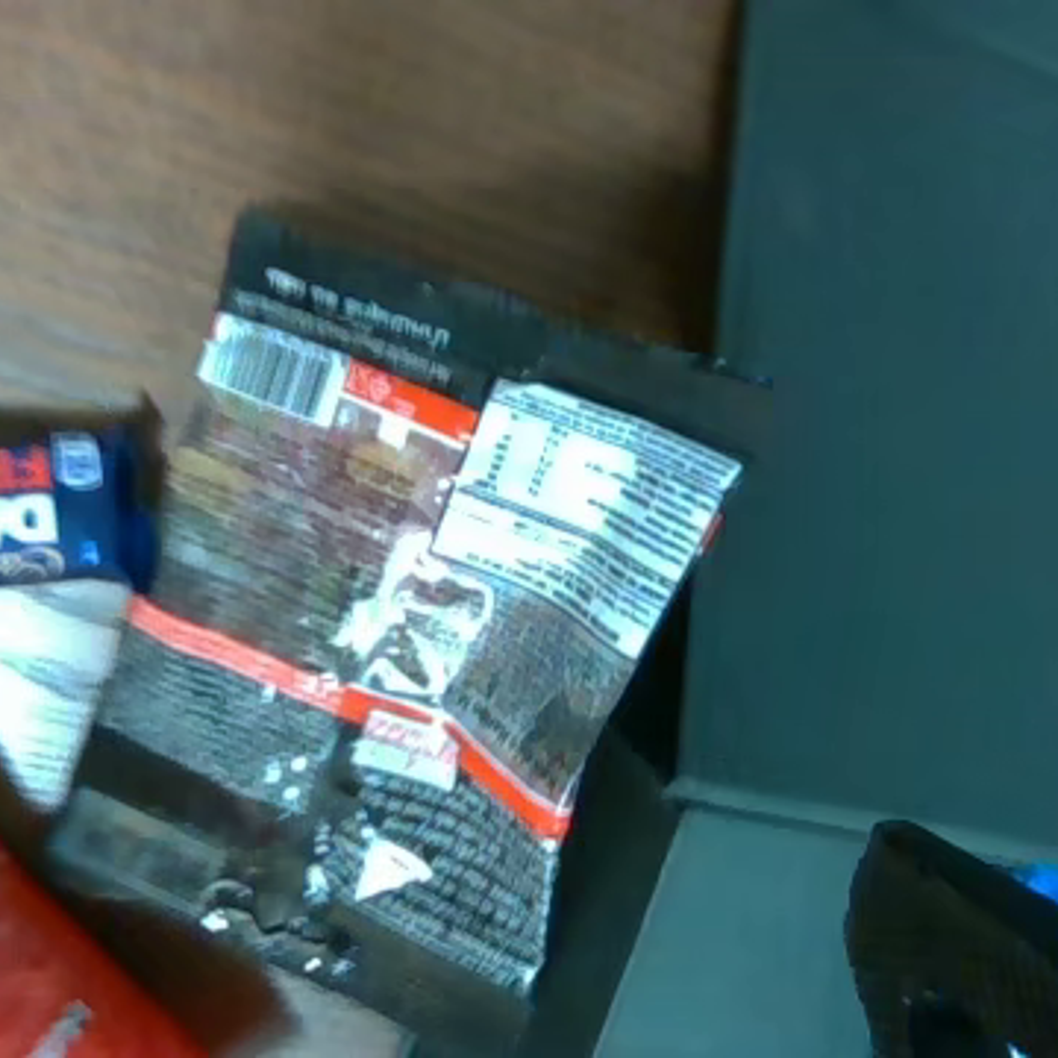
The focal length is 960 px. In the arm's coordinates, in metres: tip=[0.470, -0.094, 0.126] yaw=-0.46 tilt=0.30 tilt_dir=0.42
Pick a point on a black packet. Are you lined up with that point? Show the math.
Black packet: at (459, 459)
Going straight down, the gripper lands at: (295, 571)
Gap right in the image ≈ 0.032 m
Gap up in the image ≈ 0.025 m
Image right, in the arm's axes = (cos(yaw), sin(yaw)) = (cos(-0.46), sin(-0.46)) = (0.896, -0.444)
Image up, in the arm's axes = (-sin(yaw), cos(yaw)) = (0.444, 0.896)
Move = gap right × image right + gap up × image up = 0.032 × (0.896, -0.444) + 0.025 × (0.444, 0.896) = (0.040, 0.008) m
New position = tip + move = (0.470, -0.094) + (0.040, 0.008) = (0.510, -0.086) m
Distance to move = √(0.040² + 0.008²) = 0.041 m
Lined up (within 0.02 m)? 0.041 ≥ 0.02, so no
